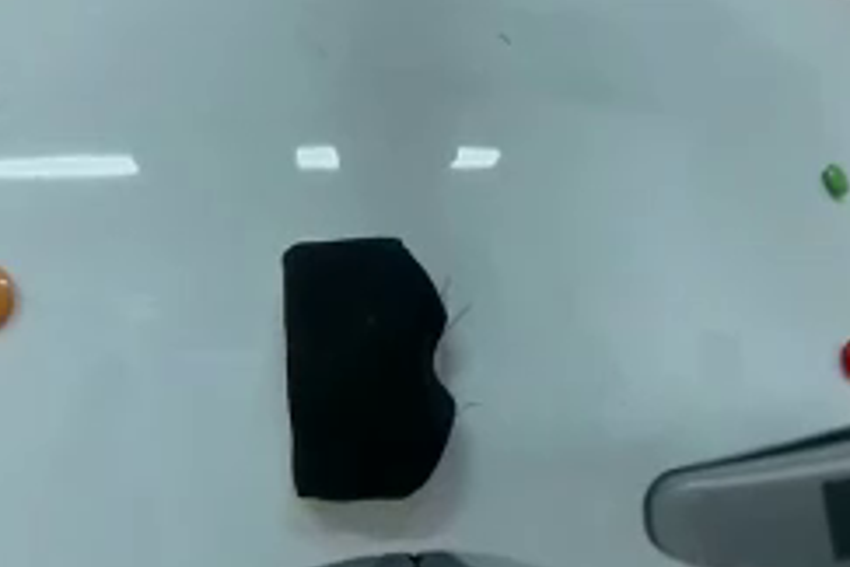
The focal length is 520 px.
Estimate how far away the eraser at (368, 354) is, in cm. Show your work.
Actual span: about 12.2 cm
Endpoints: (363, 238), (376, 497)
Span in the image = sqrt((376 - 363)^2 + (497 - 238)^2) = 259 px
Depth = focal length * actual span / span in the image = 520 * 12.2 / 259 = 24.5 cm
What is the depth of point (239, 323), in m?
0.242
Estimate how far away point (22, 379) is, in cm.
21.3
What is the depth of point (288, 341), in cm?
24.0
